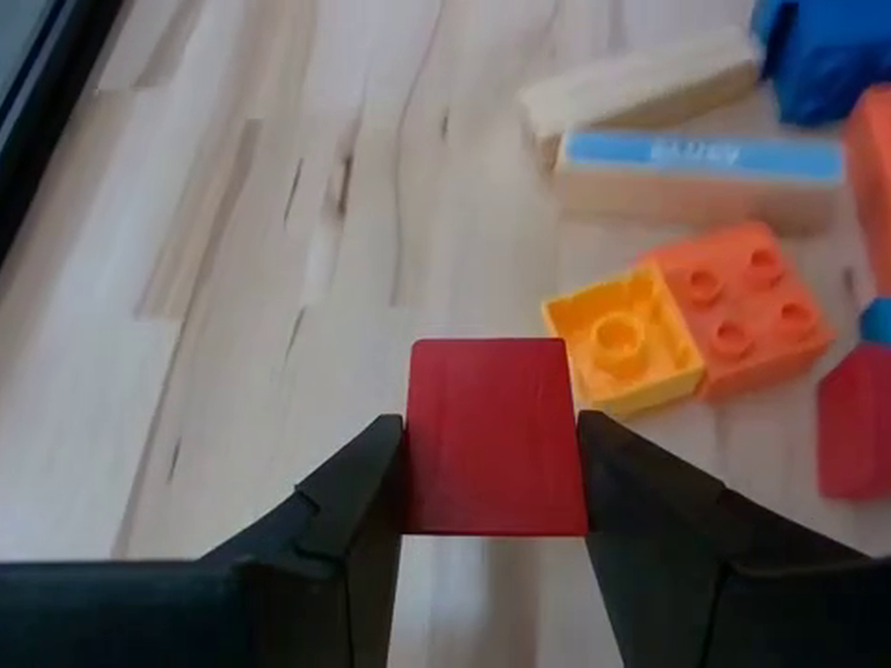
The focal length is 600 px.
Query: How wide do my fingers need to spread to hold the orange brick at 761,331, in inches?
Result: About 1.2 inches
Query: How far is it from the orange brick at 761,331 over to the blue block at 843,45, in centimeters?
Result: About 8.8 centimeters
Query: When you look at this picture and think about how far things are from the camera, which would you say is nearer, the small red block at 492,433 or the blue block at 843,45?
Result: The small red block
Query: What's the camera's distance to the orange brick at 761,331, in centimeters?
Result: About 14.9 centimeters
